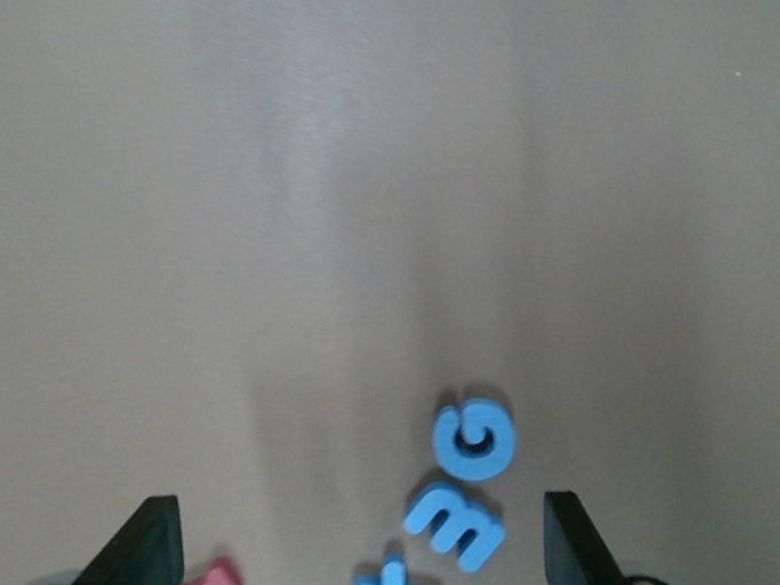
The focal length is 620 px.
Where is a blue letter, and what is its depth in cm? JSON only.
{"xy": [470, 528], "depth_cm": 24.7}
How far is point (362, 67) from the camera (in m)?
0.226
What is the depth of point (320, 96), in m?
0.228
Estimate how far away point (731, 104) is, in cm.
22.5
